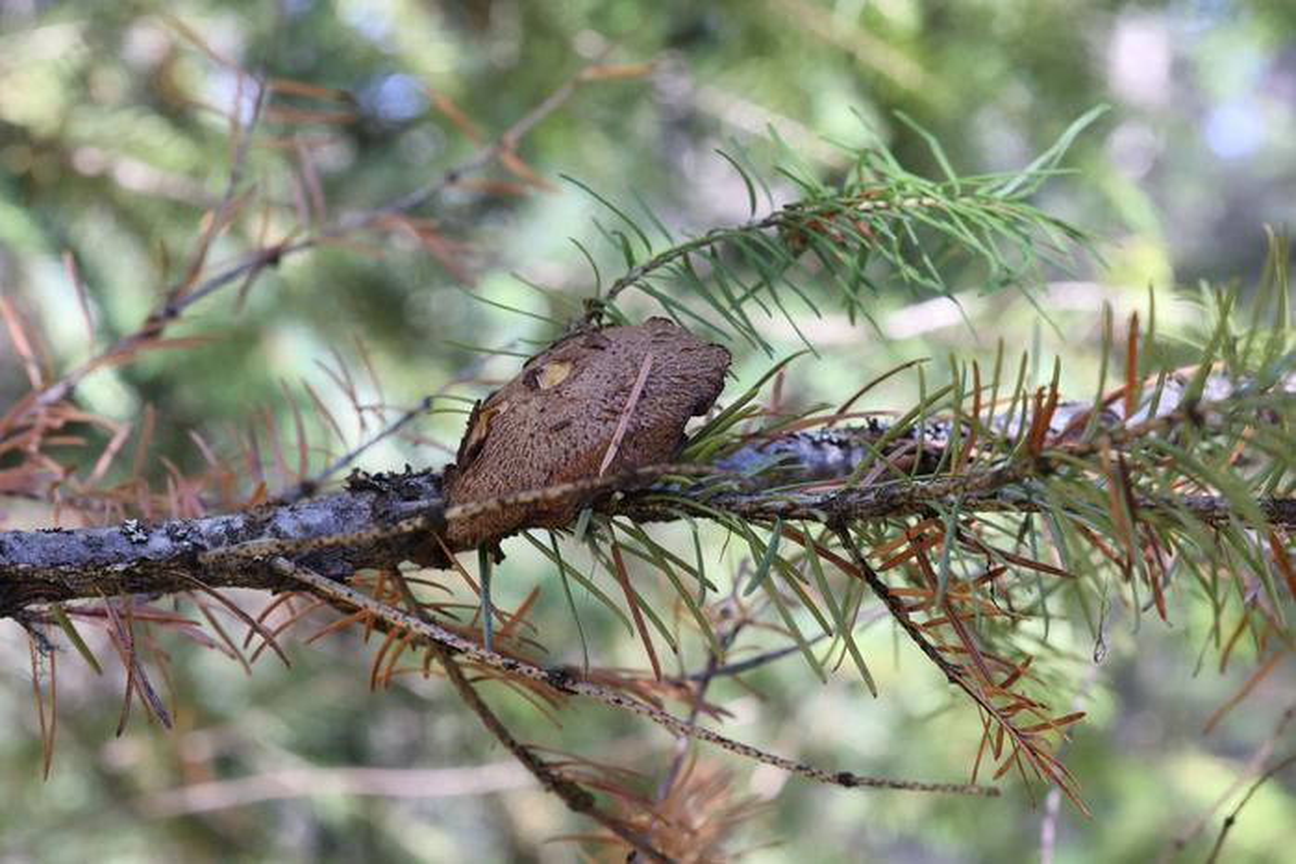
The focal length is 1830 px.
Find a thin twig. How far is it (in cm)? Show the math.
Position in the image: (598, 691)
Opposite edges: (271, 563), (998, 790)
Span in pixels = √((998 - 271)² + (790 - 563)²) = 762 px
True span ≈ 14.5 cm
Distance = focal length × true span / span in pixels = 1830 × 14.5 / 762 = 34.8 cm
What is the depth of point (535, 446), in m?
0.359
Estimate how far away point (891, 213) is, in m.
0.411
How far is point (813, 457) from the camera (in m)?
0.409
